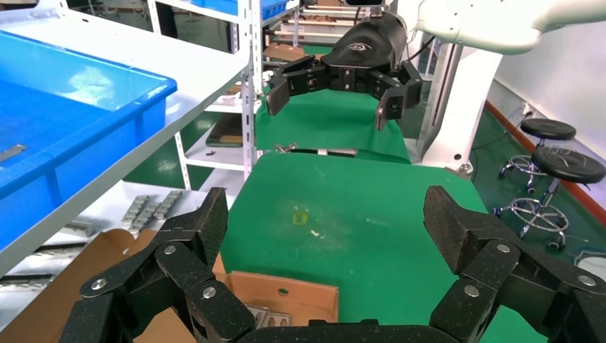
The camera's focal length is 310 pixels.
Does the spot at (x=26, y=303) sit beyond the 32 cm mark from the camera? (yes/no)
Answer: Yes.
how much further is the spot at (x=261, y=143) than the box @ (x=286, y=296) from the cam
Answer: Around 88 cm.
How far into the scene is the spot at (x=331, y=101), counting from the camera?
Answer: Around 137 cm.
